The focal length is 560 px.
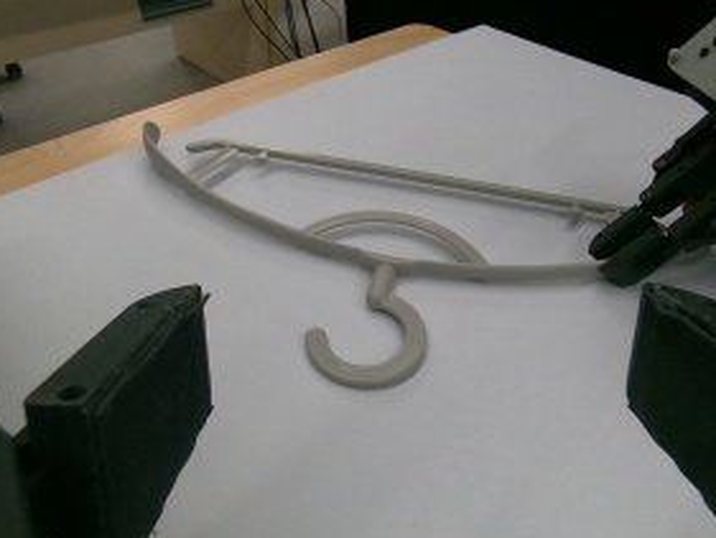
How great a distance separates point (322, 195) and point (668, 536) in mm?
286

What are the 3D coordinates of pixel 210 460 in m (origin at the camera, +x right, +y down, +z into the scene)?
(-0.066, 0.085, 0.244)

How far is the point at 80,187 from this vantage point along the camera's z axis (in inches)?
15.51

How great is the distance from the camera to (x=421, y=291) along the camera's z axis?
0.33 meters

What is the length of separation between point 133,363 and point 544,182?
0.39 m

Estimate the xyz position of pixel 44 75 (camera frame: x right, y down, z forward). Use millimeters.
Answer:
(-1079, -666, 1918)

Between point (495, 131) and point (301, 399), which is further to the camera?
point (495, 131)

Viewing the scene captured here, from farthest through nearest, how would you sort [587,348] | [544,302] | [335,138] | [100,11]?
[100,11] > [335,138] > [544,302] > [587,348]

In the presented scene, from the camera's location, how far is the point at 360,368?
27.9 centimetres

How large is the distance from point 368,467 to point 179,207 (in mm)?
229

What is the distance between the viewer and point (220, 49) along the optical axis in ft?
6.11

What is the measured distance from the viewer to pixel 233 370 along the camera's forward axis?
0.28 meters

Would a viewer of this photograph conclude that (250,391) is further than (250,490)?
Yes

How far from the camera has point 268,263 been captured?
1.121 ft

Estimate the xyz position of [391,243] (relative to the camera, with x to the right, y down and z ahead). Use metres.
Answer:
(0.022, -0.016, 0.361)

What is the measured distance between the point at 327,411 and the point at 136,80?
6.363 feet

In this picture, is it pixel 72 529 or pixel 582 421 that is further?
pixel 582 421

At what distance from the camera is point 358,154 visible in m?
0.44

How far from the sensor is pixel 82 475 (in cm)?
6.5

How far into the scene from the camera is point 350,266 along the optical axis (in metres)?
0.34

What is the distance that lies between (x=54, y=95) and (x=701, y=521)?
2.06 m

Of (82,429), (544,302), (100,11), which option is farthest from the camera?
(100,11)

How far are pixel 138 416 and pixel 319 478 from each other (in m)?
0.18
